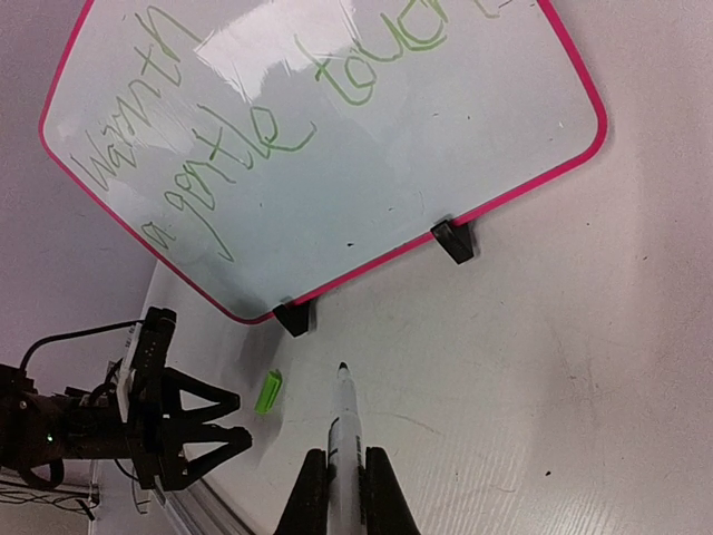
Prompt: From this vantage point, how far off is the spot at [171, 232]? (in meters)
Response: approximately 0.284 m

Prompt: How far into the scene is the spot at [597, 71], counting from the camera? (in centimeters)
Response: approximately 21.2 cm

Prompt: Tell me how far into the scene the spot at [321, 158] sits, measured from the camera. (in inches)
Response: approximately 8.5 in

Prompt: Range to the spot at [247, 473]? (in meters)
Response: approximately 0.332 m

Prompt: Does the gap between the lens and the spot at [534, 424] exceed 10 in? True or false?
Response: false

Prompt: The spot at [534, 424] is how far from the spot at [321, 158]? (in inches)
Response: approximately 7.6 in

